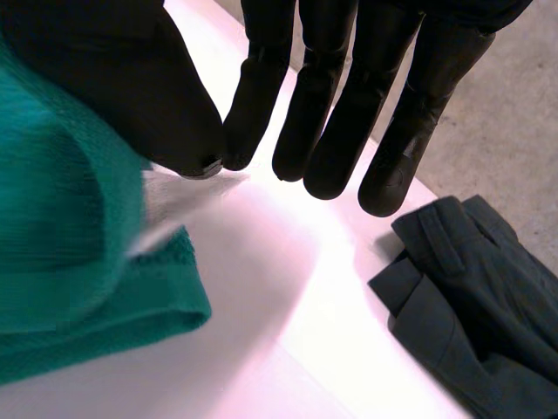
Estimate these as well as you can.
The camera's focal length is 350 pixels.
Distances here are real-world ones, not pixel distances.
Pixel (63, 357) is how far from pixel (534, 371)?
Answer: Just about 26.6 cm.
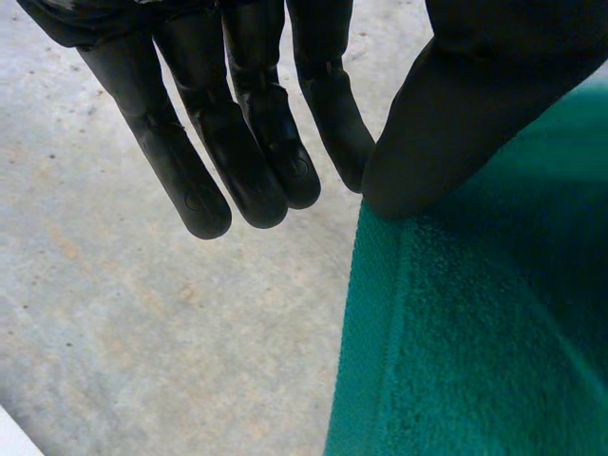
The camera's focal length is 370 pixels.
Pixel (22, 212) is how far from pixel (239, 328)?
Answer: Just about 42.1 cm.
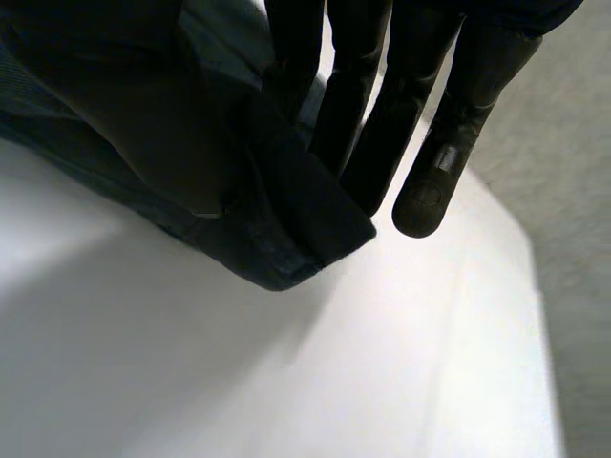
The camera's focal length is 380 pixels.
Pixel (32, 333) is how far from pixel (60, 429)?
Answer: Just about 3.4 cm.
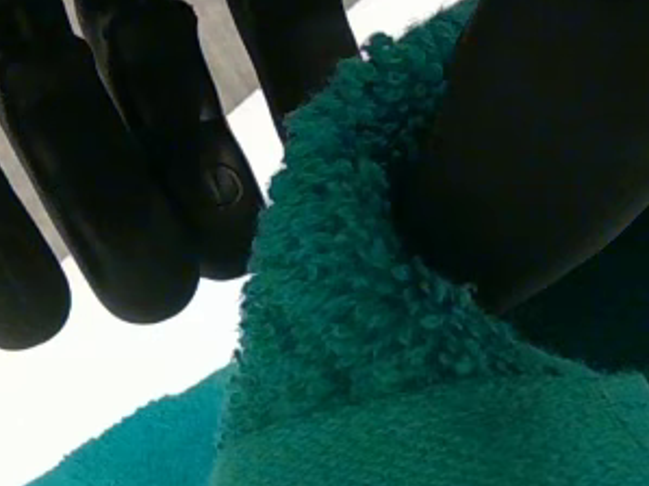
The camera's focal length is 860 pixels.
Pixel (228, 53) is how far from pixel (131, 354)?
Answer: Just about 34.6 cm.
